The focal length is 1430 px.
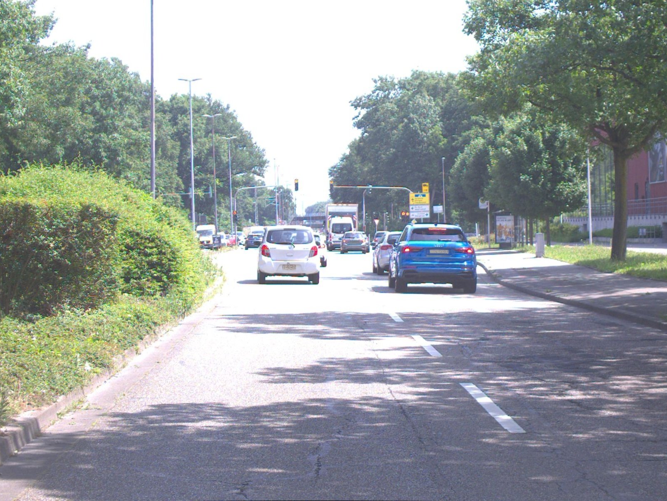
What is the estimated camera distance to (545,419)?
11272 mm

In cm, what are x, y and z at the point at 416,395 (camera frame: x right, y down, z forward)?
(73, 127, 1257)

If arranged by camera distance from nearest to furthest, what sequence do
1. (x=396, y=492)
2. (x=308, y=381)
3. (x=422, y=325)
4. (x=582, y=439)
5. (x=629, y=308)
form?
1. (x=396, y=492)
2. (x=582, y=439)
3. (x=308, y=381)
4. (x=422, y=325)
5. (x=629, y=308)

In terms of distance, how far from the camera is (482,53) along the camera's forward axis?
4638 centimetres

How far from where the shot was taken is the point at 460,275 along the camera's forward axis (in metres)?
31.6

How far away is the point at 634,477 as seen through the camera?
860cm

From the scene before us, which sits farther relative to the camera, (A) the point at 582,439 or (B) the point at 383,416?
(B) the point at 383,416

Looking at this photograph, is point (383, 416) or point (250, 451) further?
point (383, 416)

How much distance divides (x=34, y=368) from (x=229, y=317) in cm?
1098

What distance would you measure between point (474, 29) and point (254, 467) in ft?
118

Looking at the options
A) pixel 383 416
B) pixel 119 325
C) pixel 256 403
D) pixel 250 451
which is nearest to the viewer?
pixel 250 451

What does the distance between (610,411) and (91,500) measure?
17.8 ft

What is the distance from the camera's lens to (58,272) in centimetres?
1802

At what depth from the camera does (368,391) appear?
1296 cm

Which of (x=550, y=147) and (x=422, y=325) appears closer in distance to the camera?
(x=422, y=325)

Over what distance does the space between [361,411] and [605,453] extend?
2.55 m

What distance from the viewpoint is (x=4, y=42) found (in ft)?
192

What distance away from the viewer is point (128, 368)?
47.1 feet

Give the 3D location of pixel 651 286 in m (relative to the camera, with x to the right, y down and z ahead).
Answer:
(6.67, 0.75, 30.10)

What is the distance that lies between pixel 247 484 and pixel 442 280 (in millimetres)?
23536

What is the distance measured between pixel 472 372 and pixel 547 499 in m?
6.78

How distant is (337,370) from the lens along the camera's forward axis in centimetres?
1483

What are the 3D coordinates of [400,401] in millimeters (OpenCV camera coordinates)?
(571, 1281, 12210)
